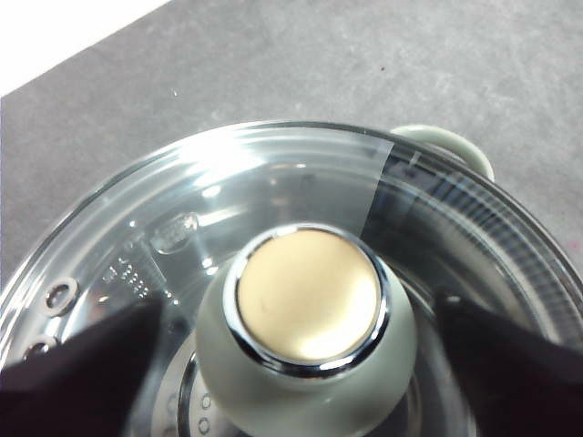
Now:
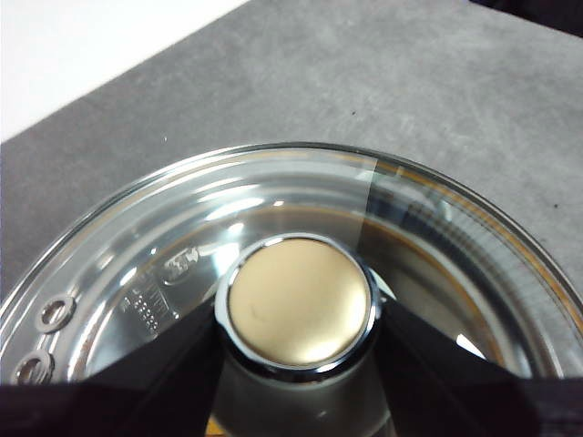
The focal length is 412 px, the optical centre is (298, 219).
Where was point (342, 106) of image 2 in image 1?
[371, 61]
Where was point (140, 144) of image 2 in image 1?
[148, 99]
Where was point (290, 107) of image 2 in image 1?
[312, 62]
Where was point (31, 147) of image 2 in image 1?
[35, 101]
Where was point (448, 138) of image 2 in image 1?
[489, 100]
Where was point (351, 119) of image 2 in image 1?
[379, 76]
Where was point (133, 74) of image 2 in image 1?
[144, 22]
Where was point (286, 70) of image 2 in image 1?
[309, 20]
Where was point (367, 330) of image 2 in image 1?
moved
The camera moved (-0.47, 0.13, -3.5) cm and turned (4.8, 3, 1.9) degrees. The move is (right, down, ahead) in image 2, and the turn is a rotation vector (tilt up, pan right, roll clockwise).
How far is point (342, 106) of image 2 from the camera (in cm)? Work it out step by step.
Same point in image 1: (371, 61)
Lens distortion: small
Without the rotation = (371, 61) rotated by (-4.8, -3, -1.9) degrees = (343, 99)
Disparity in y = 99 − 106 = -7 px, too small to triangulate
Estimated depth ≈ 52.0 cm
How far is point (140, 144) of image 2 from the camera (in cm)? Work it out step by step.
Same point in image 1: (148, 99)
Lens distortion: small
Without the rotation = (148, 99) rotated by (-4.8, -3, -1.9) degrees = (123, 139)
Disparity in x = 123 − 140 = -17 px
Pixels from centre = 123 − 298 = -175 px
Depth = (focal length × move right − pixels from centre × move ahead) / disparity = (412 × (-0.47) − (-175) × (-3.5)) / (-17) = (-193.64 − 612.5) / (-17) = -806.14 / (-17) = 47.4 cm
